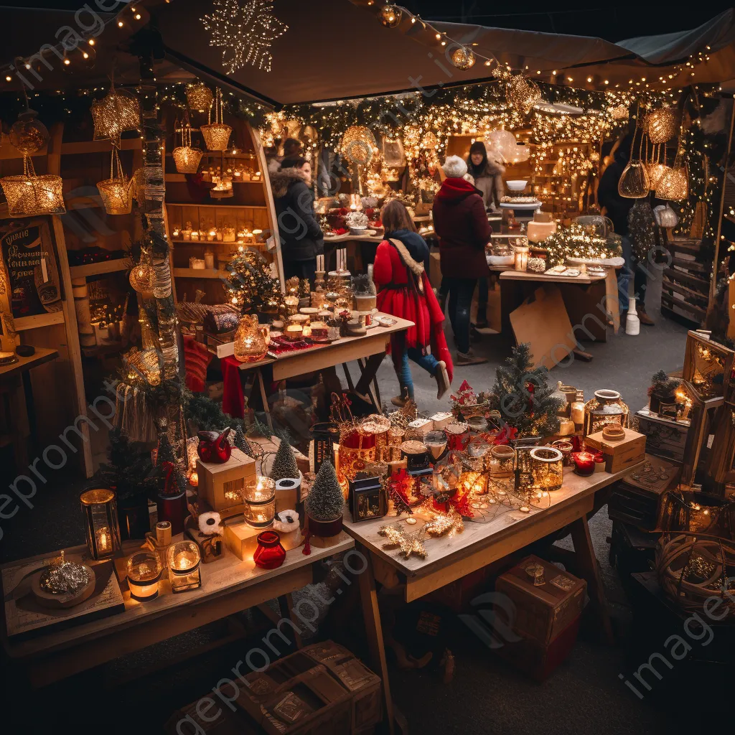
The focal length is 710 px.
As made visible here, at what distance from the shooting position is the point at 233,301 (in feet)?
16.3

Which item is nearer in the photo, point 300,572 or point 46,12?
point 300,572

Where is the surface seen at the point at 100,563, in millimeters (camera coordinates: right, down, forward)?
(-891, 654, 2355)

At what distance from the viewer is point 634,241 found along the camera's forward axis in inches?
305

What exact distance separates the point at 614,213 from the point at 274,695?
6.58 m

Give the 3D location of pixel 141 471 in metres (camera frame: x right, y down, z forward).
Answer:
(-0.80, 0.37, 2.50)

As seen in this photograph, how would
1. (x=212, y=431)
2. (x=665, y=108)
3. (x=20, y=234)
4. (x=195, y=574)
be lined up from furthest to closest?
(x=665, y=108), (x=20, y=234), (x=212, y=431), (x=195, y=574)

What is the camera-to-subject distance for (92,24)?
3375mm

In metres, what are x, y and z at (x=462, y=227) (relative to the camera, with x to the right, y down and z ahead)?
(0.86, -1.27, 6.42)

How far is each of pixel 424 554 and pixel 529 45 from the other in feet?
11.7

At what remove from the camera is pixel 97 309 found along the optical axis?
5363 mm

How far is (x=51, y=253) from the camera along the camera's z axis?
4.43 meters

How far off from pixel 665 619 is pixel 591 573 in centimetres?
39

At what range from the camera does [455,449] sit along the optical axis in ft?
9.73

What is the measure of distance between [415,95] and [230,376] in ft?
17.7

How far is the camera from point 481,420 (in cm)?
323

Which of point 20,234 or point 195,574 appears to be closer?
point 195,574

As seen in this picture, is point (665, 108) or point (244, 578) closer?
point (244, 578)

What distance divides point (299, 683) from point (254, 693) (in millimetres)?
164

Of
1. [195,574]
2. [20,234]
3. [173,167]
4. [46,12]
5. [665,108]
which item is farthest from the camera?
[173,167]

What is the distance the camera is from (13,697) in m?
2.03

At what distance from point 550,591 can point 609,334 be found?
506cm

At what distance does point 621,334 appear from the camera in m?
7.58
